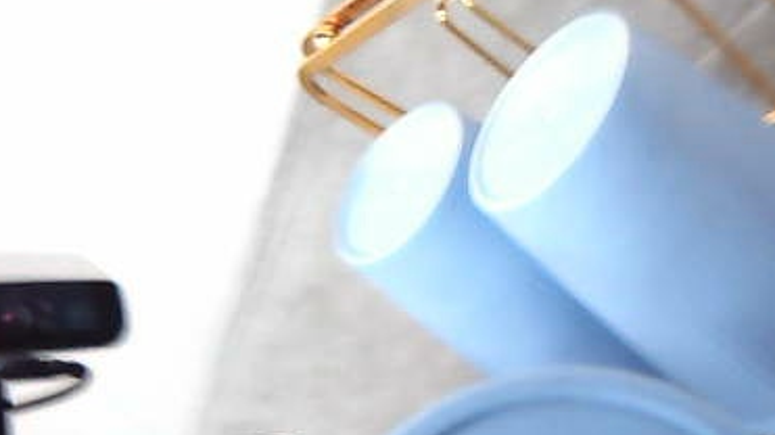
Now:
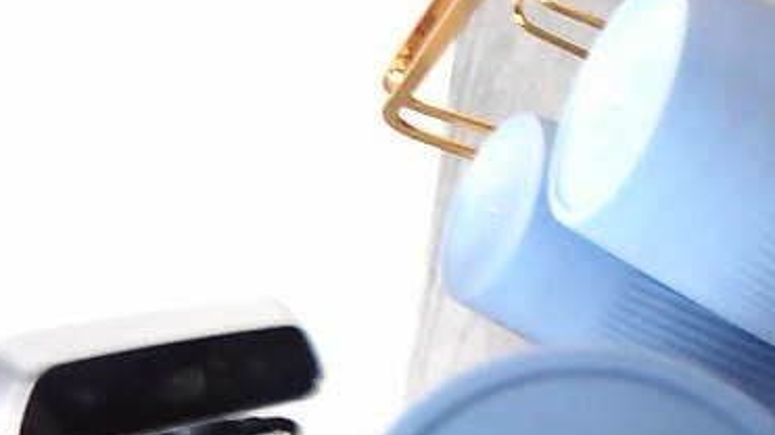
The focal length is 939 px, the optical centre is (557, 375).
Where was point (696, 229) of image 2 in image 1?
[603, 239]
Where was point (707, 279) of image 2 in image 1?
[599, 285]
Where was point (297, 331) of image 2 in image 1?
moved
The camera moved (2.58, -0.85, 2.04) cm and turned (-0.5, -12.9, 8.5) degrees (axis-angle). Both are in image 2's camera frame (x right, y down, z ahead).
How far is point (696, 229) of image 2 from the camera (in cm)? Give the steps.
Same point in image 1: (603, 239)
Lens distortion: small
Without the rotation = (603, 239) rotated by (0.5, 12.9, -8.5) degrees = (798, 204)
Disparity in x = 798 - 696 = 102 px
Pixels from centre = 798 - 557 = 241 px
Depth = (focal length × move right - pixels from centre × move ahead) / disparity = (939 × 2.58 - 241 × 2.04) / 102 = (2422.62 - 491.64) / 102 = 1930.98 / 102 = 18.9 cm
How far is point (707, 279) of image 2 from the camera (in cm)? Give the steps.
Same point in image 1: (599, 285)
Lens distortion: small
Without the rotation = (599, 285) rotated by (0.5, 12.9, -8.5) degrees = (801, 252)
Disparity in x = 801 - 707 = 94 px
Pixels from centre = 801 - 557 = 244 px
Depth = (focal length × move right - pixels from centre × move ahead) / disparity = (939 × 2.58 - 244 × 2.04) / 94 = (2422.62 - 497.76) / 94 = 1924.86 / 94 = 20.5 cm
